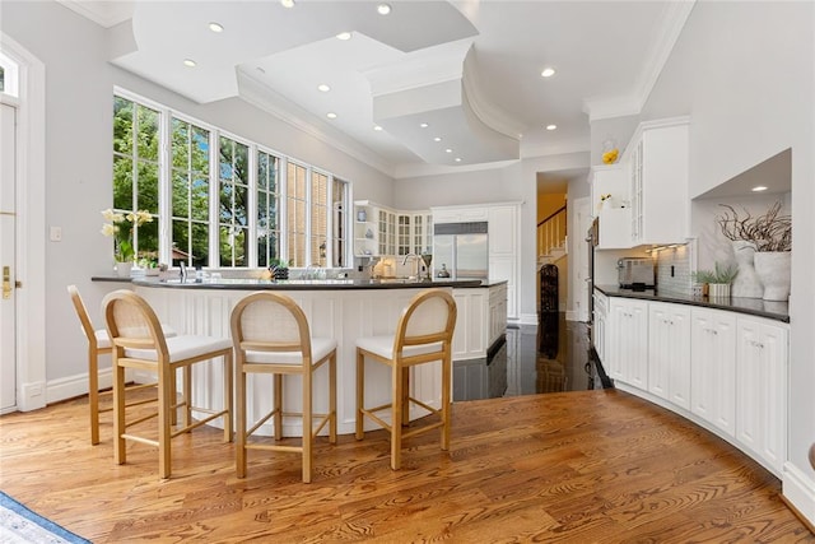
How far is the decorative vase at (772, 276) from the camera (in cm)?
245.1
